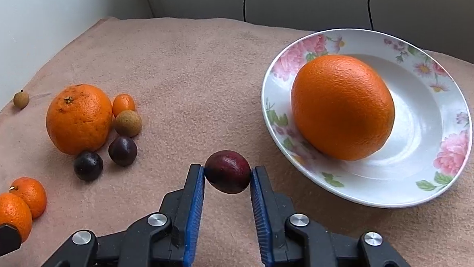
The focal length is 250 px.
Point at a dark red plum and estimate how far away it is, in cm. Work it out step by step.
Position in the image: (227, 171)
Edges: (210, 155), (246, 188)
Size in the image = sqrt((246 - 210)^2 + (188 - 155)^2) = 49 px
Real size ≈ 2.3 cm
Distance from the camera = focal length * real size / size in the image = 250 * 2.3 / 49 = 11.7 cm
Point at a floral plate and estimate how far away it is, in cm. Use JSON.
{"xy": [436, 114], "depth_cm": 15.1}
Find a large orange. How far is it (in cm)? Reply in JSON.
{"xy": [343, 106], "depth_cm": 12.8}
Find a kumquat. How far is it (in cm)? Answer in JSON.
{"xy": [123, 104], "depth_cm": 23.1}
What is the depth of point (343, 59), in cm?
14.3
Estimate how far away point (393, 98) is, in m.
0.187
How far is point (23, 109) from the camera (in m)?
0.299
